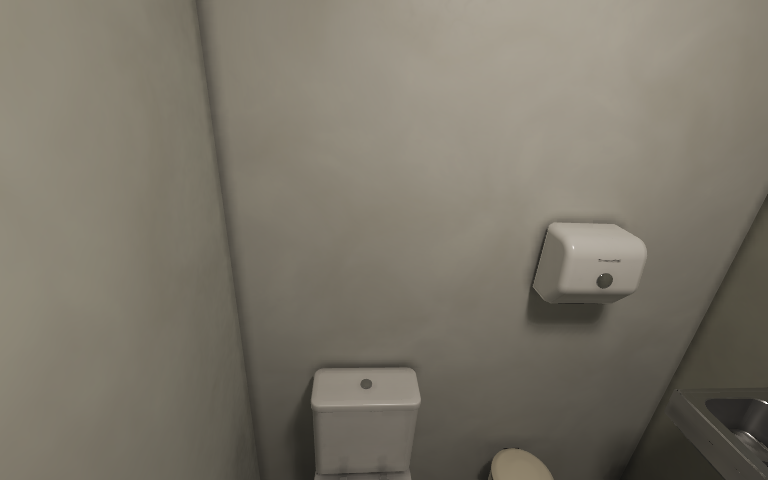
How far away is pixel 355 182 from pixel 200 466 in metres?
0.881

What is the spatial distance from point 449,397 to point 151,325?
1.172 m

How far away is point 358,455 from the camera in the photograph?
1323 mm

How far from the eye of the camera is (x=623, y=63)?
3.262ft

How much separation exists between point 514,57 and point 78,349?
1117 mm

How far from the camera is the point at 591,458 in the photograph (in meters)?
1.729

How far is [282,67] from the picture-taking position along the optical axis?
3.079ft

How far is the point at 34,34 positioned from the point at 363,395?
1.181 metres

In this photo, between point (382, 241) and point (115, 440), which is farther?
point (382, 241)

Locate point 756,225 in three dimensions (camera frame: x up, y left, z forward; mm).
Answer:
(49, -1270, 1227)

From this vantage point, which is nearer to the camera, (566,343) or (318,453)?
(318,453)

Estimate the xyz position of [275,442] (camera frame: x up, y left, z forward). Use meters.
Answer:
(-0.859, 0.460, 1.526)

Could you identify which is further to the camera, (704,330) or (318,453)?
(704,330)

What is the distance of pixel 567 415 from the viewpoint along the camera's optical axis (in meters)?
1.587

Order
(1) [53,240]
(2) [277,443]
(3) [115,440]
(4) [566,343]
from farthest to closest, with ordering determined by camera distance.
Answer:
(2) [277,443]
(4) [566,343]
(3) [115,440]
(1) [53,240]

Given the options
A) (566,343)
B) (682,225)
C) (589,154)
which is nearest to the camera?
(589,154)

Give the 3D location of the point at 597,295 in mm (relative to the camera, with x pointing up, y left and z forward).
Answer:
(-173, -665, 1121)

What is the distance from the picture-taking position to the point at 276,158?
1.034 metres

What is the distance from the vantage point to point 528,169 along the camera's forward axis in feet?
3.616

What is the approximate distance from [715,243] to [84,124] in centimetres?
177.0

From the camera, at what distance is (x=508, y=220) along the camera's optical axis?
1169 mm

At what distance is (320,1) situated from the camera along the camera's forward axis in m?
0.884

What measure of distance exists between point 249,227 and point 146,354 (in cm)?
50.0
